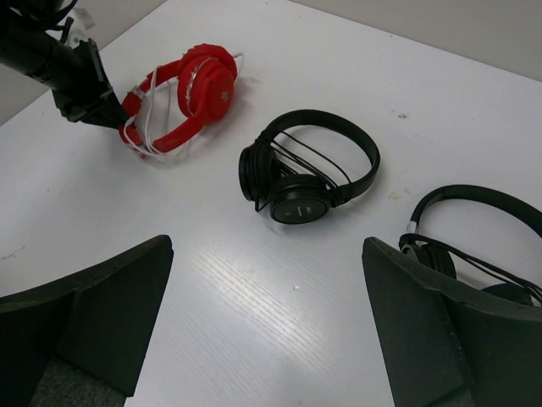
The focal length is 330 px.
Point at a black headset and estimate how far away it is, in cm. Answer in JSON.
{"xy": [300, 198], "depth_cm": 35.4}
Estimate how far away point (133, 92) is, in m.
0.510
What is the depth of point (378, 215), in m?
0.387
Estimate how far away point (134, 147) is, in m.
0.477
